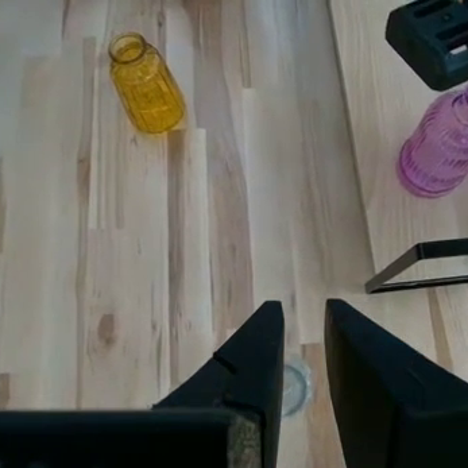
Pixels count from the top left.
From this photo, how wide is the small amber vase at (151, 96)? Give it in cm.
5.6 centimetres

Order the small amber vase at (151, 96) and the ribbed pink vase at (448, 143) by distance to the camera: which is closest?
the ribbed pink vase

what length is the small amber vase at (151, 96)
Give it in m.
0.111 metres

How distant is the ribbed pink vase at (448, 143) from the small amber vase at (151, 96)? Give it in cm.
28.9 centimetres

